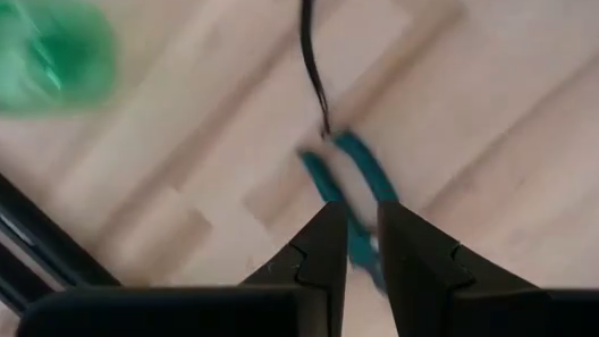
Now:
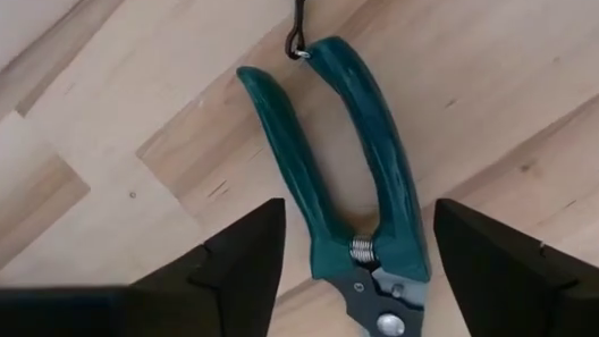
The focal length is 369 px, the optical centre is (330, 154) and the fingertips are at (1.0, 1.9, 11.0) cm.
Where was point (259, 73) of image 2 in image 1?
[306, 151]
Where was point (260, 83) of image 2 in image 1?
[307, 156]
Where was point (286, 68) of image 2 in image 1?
[321, 146]
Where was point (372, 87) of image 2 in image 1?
[370, 154]
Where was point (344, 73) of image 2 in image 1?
[354, 149]
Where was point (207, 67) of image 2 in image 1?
[277, 150]
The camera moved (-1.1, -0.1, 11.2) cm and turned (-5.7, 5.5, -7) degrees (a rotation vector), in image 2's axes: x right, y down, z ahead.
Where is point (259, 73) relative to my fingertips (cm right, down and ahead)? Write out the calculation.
In image 1: (306, 151)
Lens distortion: small
Without the rotation = (306, 151) rotated by (5.7, -5.5, 7) degrees = (273, 109)
Disparity in y = 109 - 73 = 36 px
Pixels from centre = 109 - 154 = -45 px
Depth = (focal length · move down - pixels from centre · move ahead) / disparity = (369 · (-0.1) - (-45) · 11.2) / 36 = (-36.9 - (-504)) / 36 = 467.1 / 36 = 13.0 cm
Right of the camera = (x - centre x) · depth / focal length = (259 - 330) · 13.0 / 369 = -2.5 cm
Down from the camera = (y - centre y) · depth / focal length = (73 - 154) · 13.0 / 369 = -2.9 cm
From the fingertips = (right, down, depth) - fingertips = (-2.5, -2.9, 13.0) - (1.0, 1.9, 11.0) = (-3.5, -4.8, 2.0) cm
Between the fingers? no
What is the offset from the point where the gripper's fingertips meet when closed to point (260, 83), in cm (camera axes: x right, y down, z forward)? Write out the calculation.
In image 1: (307, 156)
Lens distortion: small
Without the rotation = (307, 156) rotated by (5.7, -5.5, 7) degrees = (273, 114)
Disparity in y = 114 - 83 = 31 px
Pixels from centre = 114 - 154 = -40 px
Depth = (focal length · move down - pixels from centre · move ahead) / disparity = (369 · (-0.1) - (-40) · 11.2) / 31 = (-36.9 - (-448)) / 31 = 411.1 / 31 = 13.3 cm
Right of the camera = (x - centre x) · depth / focal length = (260 - 330) · 13.3 / 369 = -2.5 cm
Down from the camera = (y - centre y) · depth / focal length = (83 - 154) · 13.3 / 369 = -2.6 cm
From the fingertips = (right, down, depth) - fingertips = (-2.5, -2.6, 13.3) - (1.0, 1.9, 11.0) = (-3.5, -4.5, 2.3) cm
Between the fingers? no
